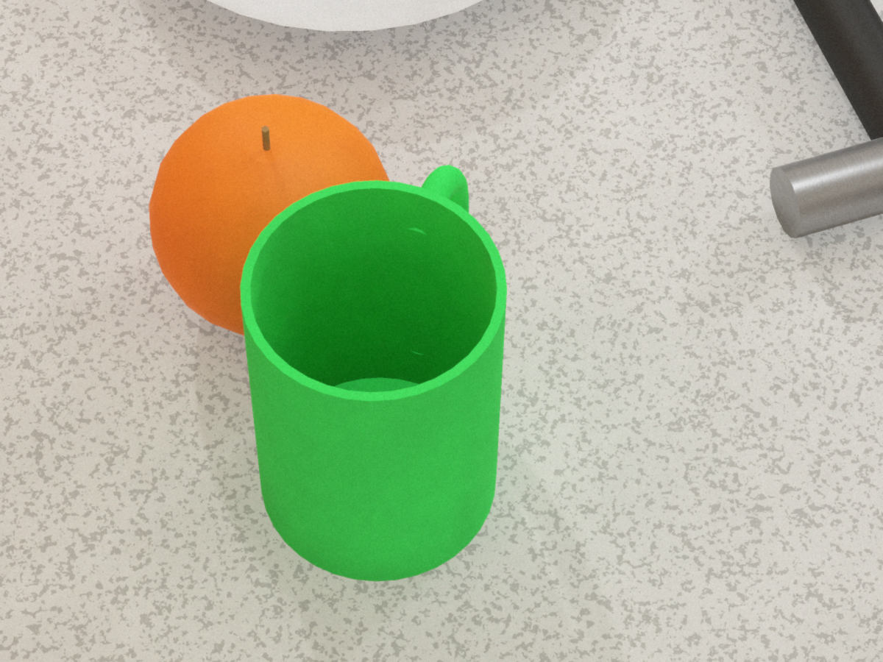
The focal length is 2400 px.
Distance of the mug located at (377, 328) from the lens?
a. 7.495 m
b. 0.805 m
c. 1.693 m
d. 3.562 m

b

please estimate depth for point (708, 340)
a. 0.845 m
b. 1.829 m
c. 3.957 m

a

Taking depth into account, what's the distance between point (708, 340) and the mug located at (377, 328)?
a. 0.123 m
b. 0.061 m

a

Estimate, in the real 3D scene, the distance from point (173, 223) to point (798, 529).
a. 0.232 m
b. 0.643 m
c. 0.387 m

a

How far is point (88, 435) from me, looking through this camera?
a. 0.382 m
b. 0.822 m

b

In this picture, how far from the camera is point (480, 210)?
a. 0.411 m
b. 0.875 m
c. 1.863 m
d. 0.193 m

b

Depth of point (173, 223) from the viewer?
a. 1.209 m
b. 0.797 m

b

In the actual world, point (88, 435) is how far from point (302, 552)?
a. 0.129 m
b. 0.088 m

b

